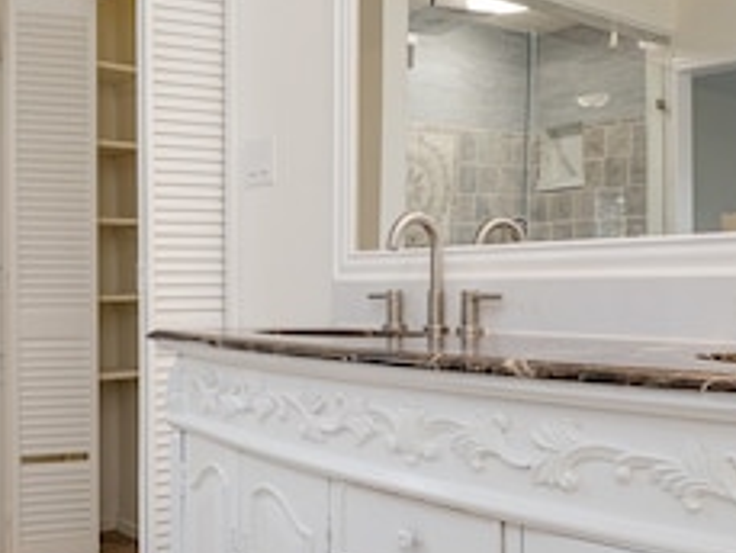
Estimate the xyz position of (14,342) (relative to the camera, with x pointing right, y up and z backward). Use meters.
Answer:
(-1.28, -0.24, -3.28)

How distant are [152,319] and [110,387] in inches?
56.1

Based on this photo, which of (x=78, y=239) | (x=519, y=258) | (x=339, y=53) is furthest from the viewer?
(x=78, y=239)

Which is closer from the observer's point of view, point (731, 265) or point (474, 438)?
point (474, 438)

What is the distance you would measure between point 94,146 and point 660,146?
7.55 feet

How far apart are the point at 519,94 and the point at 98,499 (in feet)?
7.83

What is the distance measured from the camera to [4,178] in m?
3.34

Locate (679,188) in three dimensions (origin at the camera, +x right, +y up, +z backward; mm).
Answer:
(527, 150, -1691)

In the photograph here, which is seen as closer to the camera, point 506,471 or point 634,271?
point 506,471

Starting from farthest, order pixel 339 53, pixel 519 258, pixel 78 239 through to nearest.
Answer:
pixel 78 239
pixel 339 53
pixel 519 258

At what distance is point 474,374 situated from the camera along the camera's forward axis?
120cm

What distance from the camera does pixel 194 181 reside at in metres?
2.66

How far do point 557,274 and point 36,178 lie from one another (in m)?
2.17

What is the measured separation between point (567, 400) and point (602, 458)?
3.0 inches

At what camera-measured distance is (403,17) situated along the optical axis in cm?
222

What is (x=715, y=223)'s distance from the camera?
5.38 ft

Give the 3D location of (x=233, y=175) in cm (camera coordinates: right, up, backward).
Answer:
(-40, 29, -268)

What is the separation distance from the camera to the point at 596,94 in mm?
1841

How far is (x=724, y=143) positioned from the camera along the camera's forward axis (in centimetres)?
164

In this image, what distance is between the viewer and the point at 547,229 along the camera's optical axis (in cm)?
192

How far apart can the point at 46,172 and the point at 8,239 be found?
0.93 ft

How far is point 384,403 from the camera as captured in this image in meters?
1.36

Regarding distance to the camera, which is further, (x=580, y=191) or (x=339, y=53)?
(x=339, y=53)
